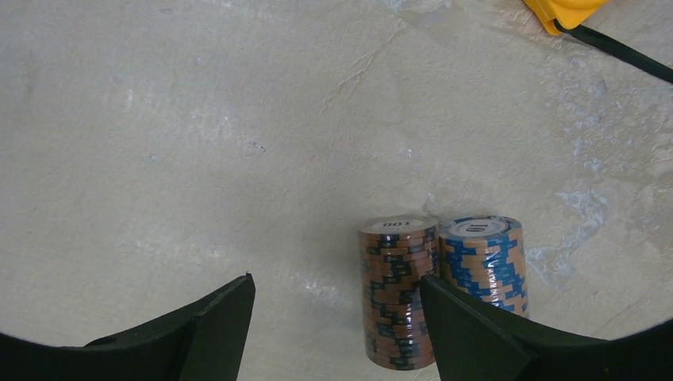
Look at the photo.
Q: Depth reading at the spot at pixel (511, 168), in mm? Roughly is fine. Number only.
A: 188
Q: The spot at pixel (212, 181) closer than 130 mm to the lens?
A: no
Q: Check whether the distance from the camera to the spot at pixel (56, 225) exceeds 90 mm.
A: yes
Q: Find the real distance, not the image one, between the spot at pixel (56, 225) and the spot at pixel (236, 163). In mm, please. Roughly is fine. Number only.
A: 108
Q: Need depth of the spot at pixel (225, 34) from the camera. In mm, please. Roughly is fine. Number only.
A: 177
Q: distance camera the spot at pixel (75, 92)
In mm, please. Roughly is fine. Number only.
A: 181
